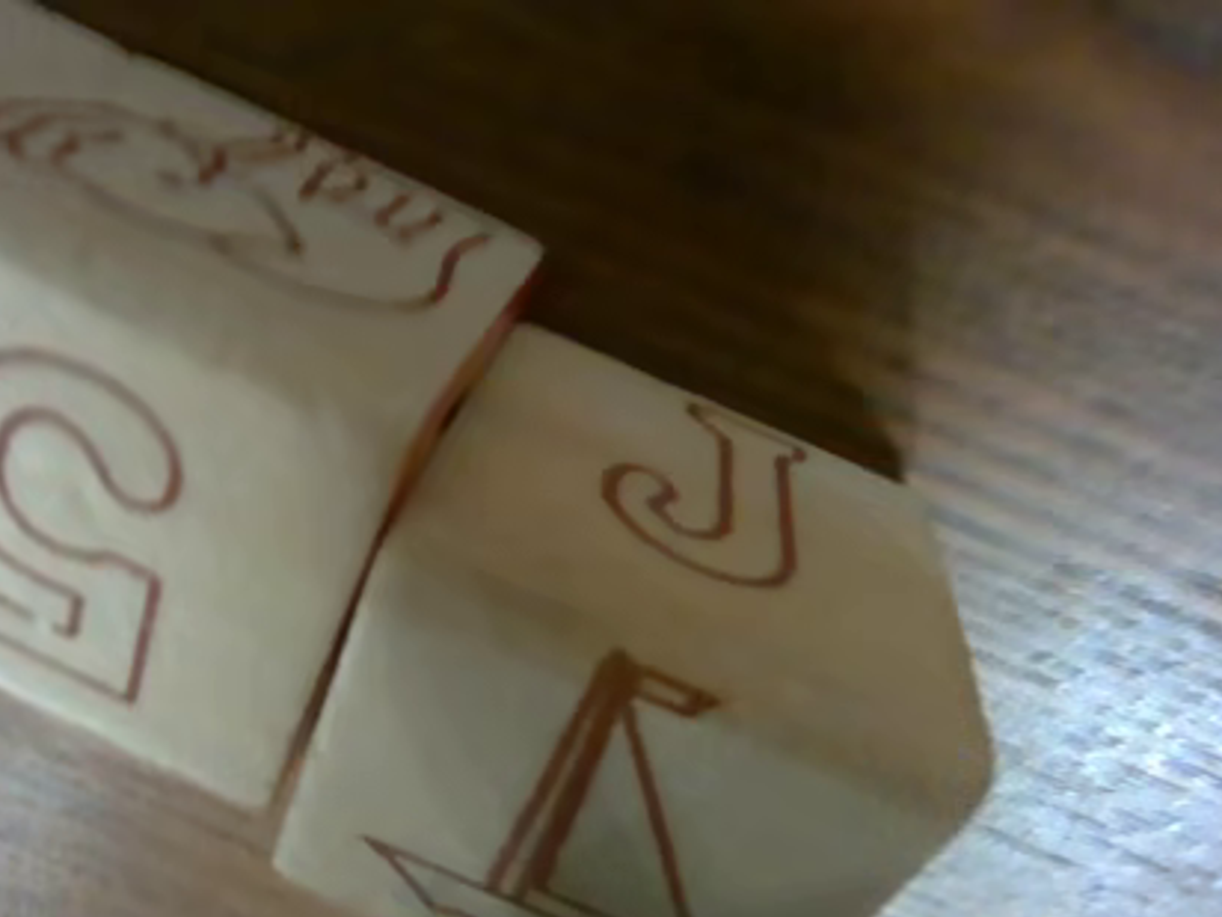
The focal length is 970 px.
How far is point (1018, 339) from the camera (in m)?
0.06
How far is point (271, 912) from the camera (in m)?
0.11
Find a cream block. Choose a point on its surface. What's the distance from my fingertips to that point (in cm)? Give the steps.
Where the fingertips would meet: at (473, 884), depth ≈ 9.5 cm
Cream block: at (651, 755), depth ≈ 4.6 cm
Forward = object depth − fingertip depth = 4.6 − 9.5 = -4.9 cm
Right of the fingertips ≈ 0.9 cm
Down from the fingertips ≈ -2.4 cm
Distance = √(forward² + right² + down²) = √((-4.9)² + 0.9² + (-2.4)²) = 5.5 cm
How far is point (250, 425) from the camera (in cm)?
4.3
